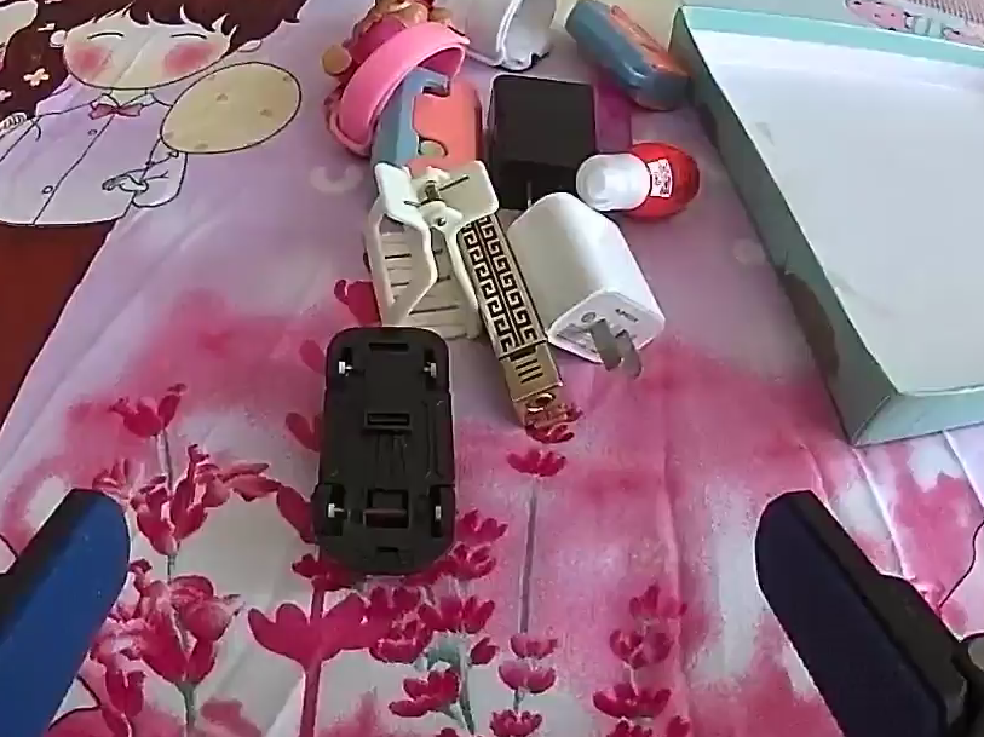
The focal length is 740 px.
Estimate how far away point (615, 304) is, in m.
0.216
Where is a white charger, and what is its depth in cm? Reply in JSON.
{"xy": [592, 295], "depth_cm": 21.1}
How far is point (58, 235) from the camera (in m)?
0.258
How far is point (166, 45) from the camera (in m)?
0.345
